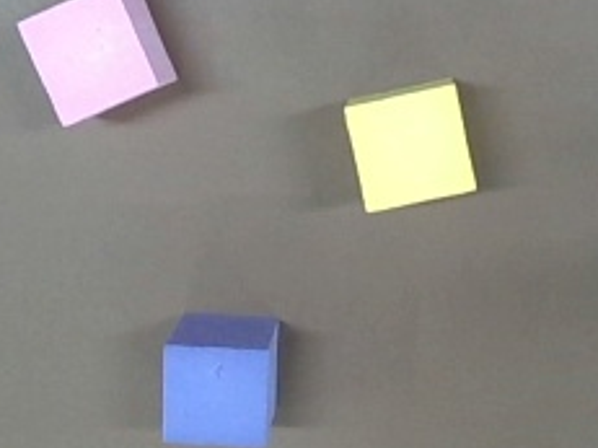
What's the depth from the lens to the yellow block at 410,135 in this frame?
about 54.9cm
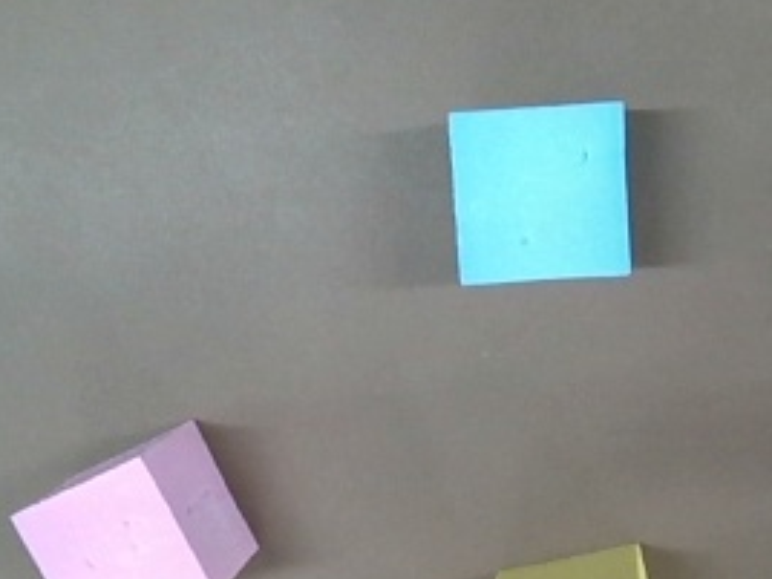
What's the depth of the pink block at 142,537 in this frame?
about 42.7cm
